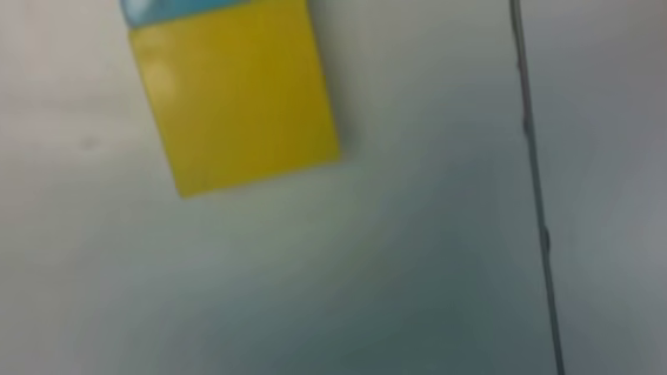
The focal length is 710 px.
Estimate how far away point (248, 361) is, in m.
0.226
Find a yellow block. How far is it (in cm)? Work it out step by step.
Pixel: (233, 75)
Edge pixels: (154, 114), (321, 74)
Span in pixels = sqrt((321 - 154)^2 + (114 - 74)^2) = 172 px
Real span ≈ 4.1 cm
Depth = focal length * real span / span in pixels = 710 * 4.1 / 172 = 16.9 cm
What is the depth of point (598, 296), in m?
0.236
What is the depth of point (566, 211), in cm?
22.6
